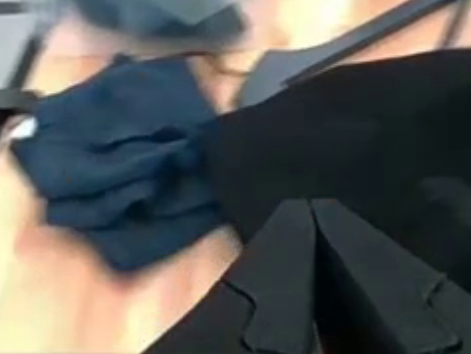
Is the navy cloth at <110, 152> most distant from the left or right edge of the photo? -> right
Suppose the image is mirrored so that its left and right trade places. Is the black cloth at <454, 140> then on the left or right side? -> left
